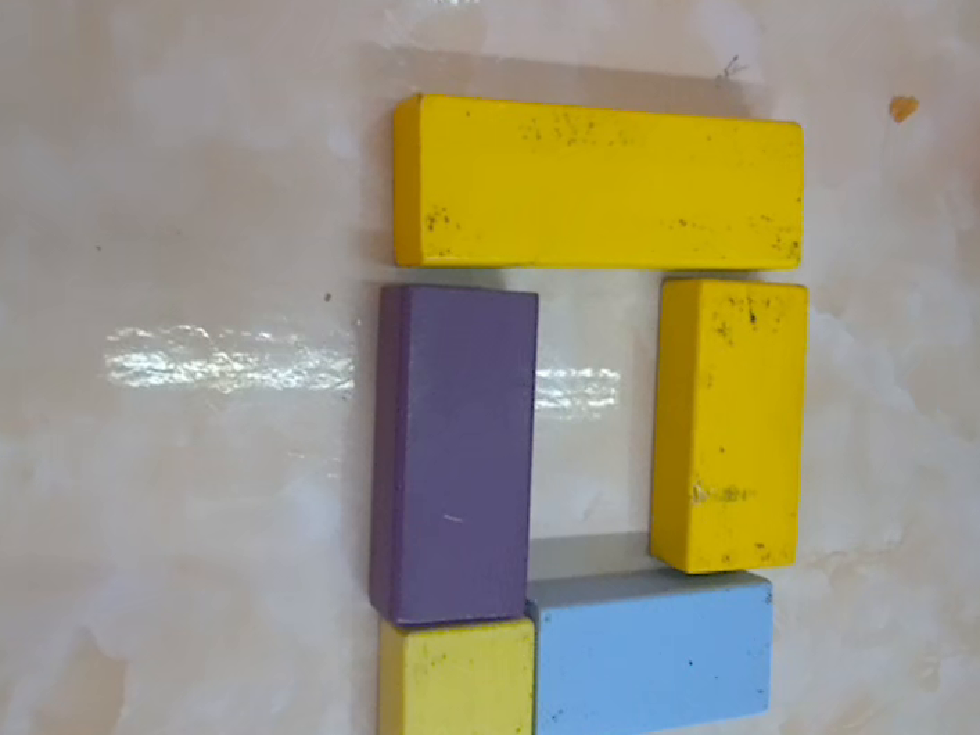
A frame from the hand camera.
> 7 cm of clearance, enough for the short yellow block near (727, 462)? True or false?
True.
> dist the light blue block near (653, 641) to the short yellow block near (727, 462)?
3.9 cm.
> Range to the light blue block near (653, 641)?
19.7 cm.
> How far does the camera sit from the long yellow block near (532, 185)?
17.9 cm.
